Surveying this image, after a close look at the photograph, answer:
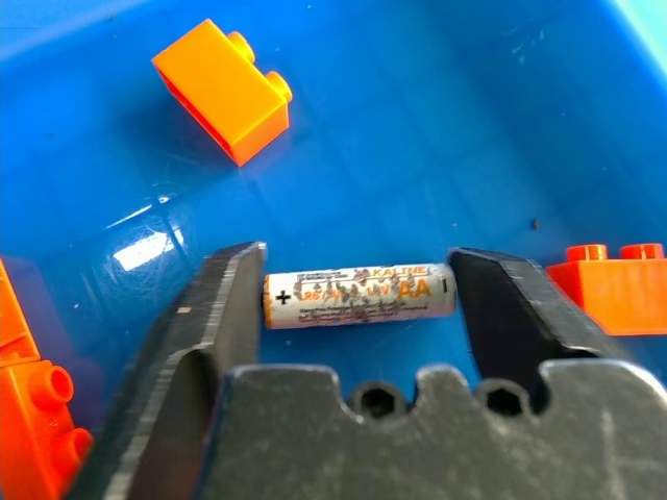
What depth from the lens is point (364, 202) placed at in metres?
0.12

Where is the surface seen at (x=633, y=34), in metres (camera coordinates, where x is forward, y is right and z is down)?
(0.126, 0.094, -0.066)

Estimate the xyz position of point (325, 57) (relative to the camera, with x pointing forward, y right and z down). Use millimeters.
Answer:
(131, -1, -61)

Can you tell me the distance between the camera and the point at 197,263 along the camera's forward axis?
0.12 m

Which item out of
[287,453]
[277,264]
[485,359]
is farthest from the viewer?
[277,264]

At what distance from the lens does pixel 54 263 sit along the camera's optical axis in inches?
4.55

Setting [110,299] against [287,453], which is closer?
[287,453]

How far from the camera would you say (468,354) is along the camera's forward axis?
11.6 cm

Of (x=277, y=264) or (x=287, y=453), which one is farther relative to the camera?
(x=277, y=264)

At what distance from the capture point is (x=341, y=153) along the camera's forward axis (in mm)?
125

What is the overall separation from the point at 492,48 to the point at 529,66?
0.52 inches

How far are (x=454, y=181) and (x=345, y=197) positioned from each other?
0.03m

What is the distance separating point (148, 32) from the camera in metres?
0.13

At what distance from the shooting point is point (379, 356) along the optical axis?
115 mm

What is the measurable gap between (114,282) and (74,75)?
6.7 centimetres

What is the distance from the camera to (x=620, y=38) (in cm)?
12.7

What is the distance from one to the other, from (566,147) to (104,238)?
0.463ft

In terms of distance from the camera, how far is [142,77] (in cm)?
12.7

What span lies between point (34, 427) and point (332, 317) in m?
0.07

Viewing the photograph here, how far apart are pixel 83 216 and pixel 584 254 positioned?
0.455ft

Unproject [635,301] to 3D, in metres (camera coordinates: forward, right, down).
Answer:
(0.100, 0.075, 0.013)

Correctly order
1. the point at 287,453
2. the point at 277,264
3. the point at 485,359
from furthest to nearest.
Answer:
the point at 277,264, the point at 485,359, the point at 287,453
